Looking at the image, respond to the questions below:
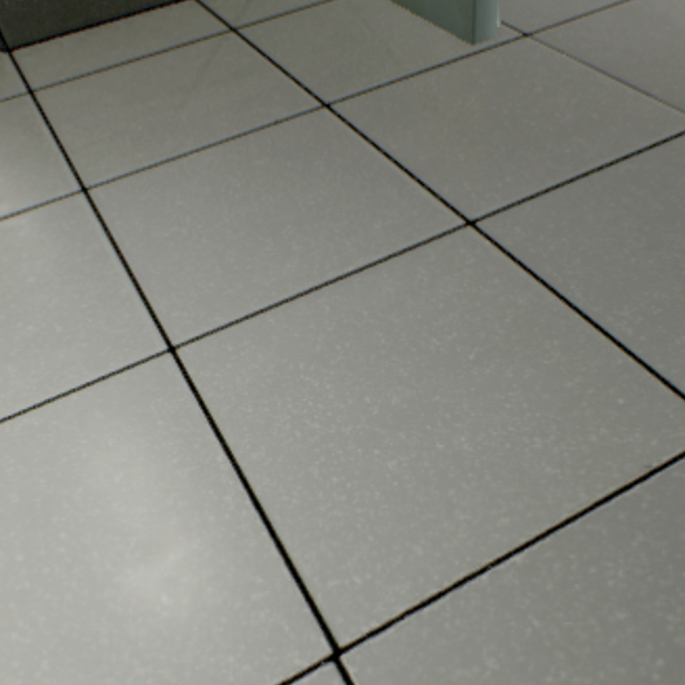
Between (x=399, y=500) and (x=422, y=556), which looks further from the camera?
(x=399, y=500)

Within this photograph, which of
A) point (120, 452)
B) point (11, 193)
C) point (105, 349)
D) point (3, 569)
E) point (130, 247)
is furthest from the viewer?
point (11, 193)

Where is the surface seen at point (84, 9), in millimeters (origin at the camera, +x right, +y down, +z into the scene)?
(-654, -830, 1842)

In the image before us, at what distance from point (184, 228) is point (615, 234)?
2.25 feet

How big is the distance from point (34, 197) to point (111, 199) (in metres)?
0.16

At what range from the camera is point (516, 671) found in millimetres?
577

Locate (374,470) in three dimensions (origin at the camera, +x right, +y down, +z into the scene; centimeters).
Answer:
(4, 15, 76)

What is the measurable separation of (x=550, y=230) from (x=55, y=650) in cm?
87

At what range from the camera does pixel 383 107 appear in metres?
1.39

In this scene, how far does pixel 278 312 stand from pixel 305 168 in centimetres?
39

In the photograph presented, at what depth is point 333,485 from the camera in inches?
29.5

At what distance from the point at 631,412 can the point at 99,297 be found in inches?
30.6

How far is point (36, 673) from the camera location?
2.05 ft

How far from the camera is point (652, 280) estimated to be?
0.94 metres

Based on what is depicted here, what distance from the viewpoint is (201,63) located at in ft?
5.38

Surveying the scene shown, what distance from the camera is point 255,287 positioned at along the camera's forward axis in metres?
1.03

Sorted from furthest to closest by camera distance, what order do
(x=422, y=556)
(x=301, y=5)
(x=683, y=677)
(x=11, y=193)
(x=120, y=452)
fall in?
1. (x=301, y=5)
2. (x=11, y=193)
3. (x=120, y=452)
4. (x=422, y=556)
5. (x=683, y=677)

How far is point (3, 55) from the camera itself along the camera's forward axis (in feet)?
5.92

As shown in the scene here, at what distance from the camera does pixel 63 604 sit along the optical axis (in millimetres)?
675

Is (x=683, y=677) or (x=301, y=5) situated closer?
(x=683, y=677)

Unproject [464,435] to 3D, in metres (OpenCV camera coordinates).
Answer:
(0.15, 0.11, 0.78)

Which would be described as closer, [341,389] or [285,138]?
[341,389]

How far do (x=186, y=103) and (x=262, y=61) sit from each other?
225mm
